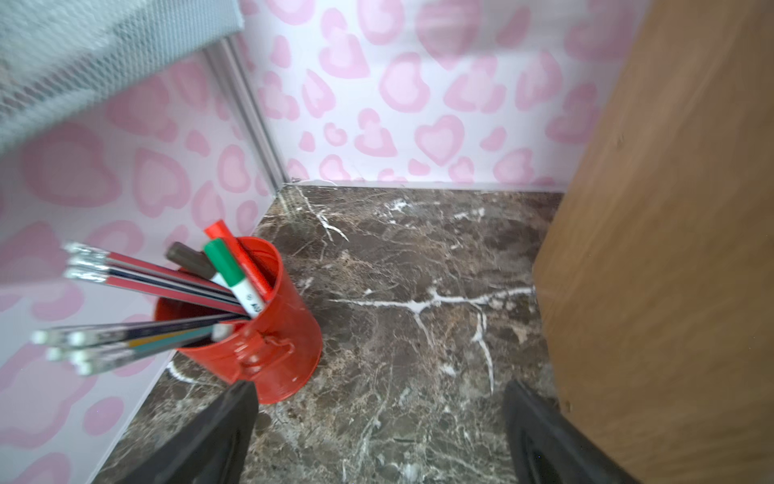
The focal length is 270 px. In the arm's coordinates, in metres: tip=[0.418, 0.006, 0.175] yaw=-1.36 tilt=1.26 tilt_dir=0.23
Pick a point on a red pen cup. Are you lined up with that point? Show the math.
Red pen cup: at (272, 351)
Spot straight below the gripper: (394, 471)
Error right in the picture ≈ -0.084 m
Error up in the picture ≈ 0.056 m
Picture right, in the arm's axes = (cos(yaw), sin(yaw)) = (cos(-1.36), sin(-1.36)) = (0.209, -0.978)
Picture up, in the arm's axes = (-sin(yaw), cos(yaw)) = (0.978, 0.209)
Move = error right × picture right + error up × picture up = -0.084 × (0.209, -0.978) + 0.056 × (0.978, 0.209) = (0.037, 0.094) m
Target = tip + move = (0.418, 0.006) + (0.037, 0.094) = (0.455, 0.100) m
Distance to move = √(0.037² + 0.094²) = 0.101 m
Lined up (within 0.02 m)? 0.101 ≥ 0.02, so no
